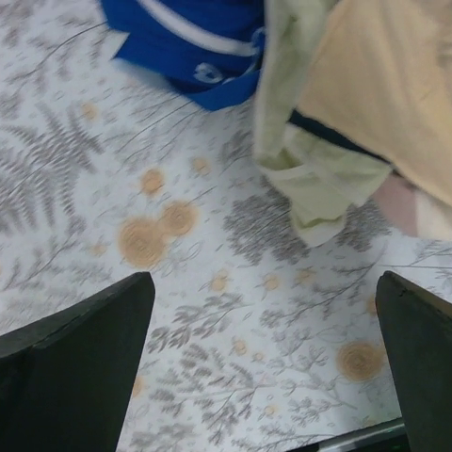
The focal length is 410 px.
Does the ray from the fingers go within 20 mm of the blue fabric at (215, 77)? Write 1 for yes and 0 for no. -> 0
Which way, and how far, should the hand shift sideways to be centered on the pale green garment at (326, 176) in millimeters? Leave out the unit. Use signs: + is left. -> -45
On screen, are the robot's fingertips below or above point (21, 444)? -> above
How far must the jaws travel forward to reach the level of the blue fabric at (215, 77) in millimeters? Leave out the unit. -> 204
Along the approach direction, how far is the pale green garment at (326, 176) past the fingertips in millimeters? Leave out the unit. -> 137
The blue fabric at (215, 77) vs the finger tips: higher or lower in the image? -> higher
